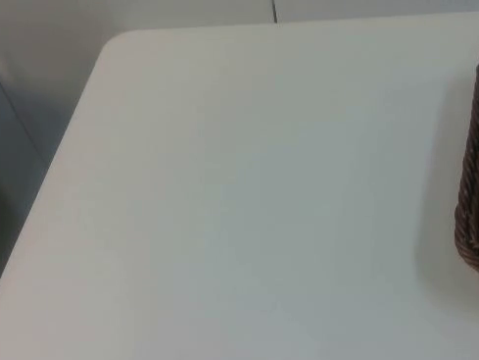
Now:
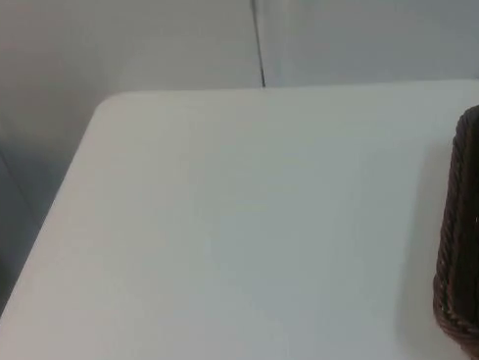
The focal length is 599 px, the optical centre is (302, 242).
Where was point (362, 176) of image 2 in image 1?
[380, 111]
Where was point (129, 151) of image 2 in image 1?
[137, 89]
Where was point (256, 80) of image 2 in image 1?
[268, 15]
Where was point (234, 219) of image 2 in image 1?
[247, 156]
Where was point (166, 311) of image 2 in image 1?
[178, 248]
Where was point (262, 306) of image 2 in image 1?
[276, 243]
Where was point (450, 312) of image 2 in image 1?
[472, 242]
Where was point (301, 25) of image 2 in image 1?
out of view
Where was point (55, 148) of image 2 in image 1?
[62, 91]
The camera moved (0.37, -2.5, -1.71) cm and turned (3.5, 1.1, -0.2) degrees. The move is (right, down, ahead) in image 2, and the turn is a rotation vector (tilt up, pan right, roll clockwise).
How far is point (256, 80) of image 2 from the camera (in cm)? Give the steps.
In image 1: (268, 15)
Lens distortion: small
Corrected for the turn = (268, 15) rotated by (-3.5, -1.1, 0.2) degrees = (258, 56)
Disparity in y = 56 − 80 = -24 px
Pixels from centre = 56 − 242 = -186 px
Depth = (focal length × move down − pixels from centre × move ahead) ÷ disparity = (599 × (-2.5) − (-186) × (-1.71)) ÷ (-24) = (-1497.5 − 318.06) ÷ (-24) = -1815.56 ÷ (-24) = 75.6 cm
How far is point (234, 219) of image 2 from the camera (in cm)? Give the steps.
In image 1: (247, 156)
Lens distortion: small
Corrected for the turn = (247, 156) rotated by (-3.5, -1.1, 0.2) degrees = (236, 193)
Disparity in y = 193 − 219 = -26 px
Pixels from centre = 193 − 242 = -49 px
Depth = (focal length × move down − pixels from centre × move ahead) ÷ disparity = (599 × (-2.5) − (-49) × (-1.71)) ÷ (-26) = (-1497.5 − 83.79) ÷ (-26) = -1581.29 ÷ (-26) = 60.8 cm
